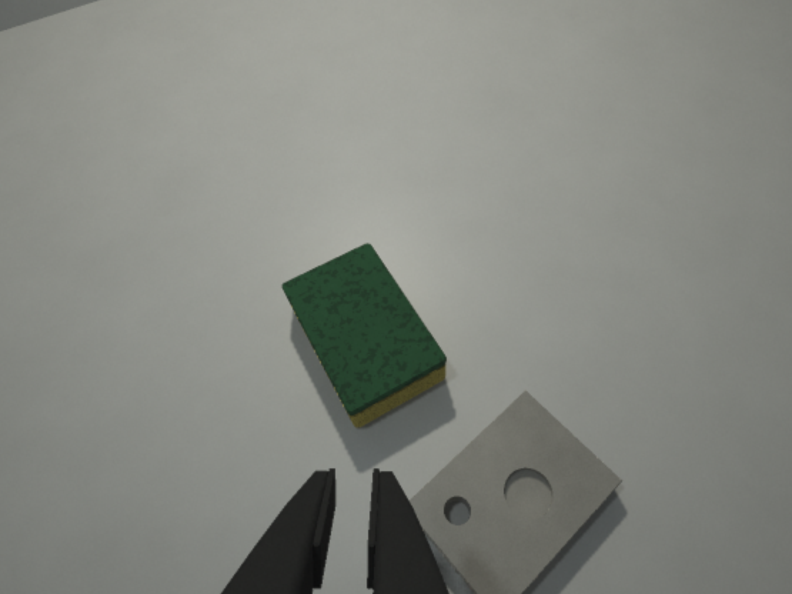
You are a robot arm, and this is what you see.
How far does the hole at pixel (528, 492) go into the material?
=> 0.5 cm.
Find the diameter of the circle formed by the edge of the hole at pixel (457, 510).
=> 1.4 cm.
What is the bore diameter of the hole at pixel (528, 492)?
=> 2.5 cm.
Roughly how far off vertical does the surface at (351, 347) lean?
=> 90 deg.
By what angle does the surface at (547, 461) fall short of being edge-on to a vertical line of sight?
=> 90 deg.
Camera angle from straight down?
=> 31 deg.
